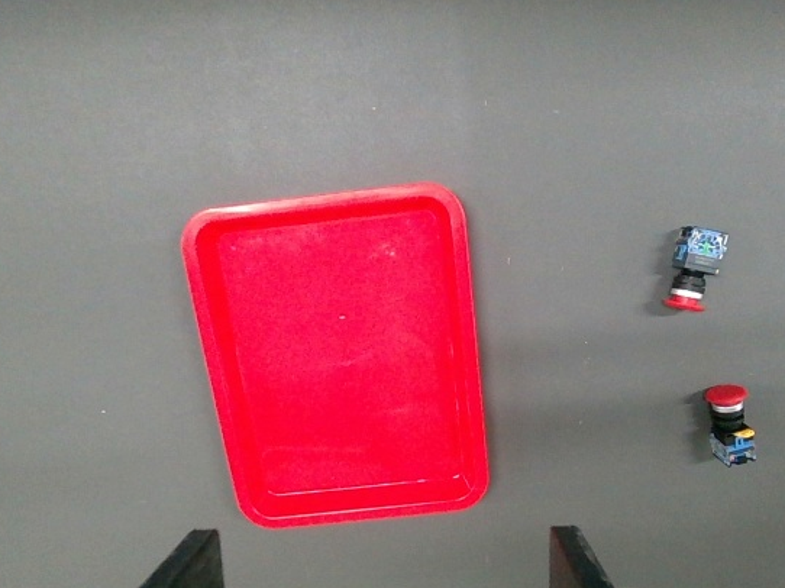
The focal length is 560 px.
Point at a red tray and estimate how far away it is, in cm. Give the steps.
Location: (333, 299)
Edges: (319, 195), (358, 517)
Apparent span = sqrt((358 - 319)^2 + (517 - 195)^2) = 324 px
Real span ≈ 33.0 cm
Distance = focal length * real span / apparent span = 560 * 33.0 / 324 = 57.0 cm
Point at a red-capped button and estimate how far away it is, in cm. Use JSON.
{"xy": [723, 396], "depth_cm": 56.6}
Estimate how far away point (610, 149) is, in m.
0.53
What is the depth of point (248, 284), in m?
0.56
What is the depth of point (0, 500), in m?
0.62
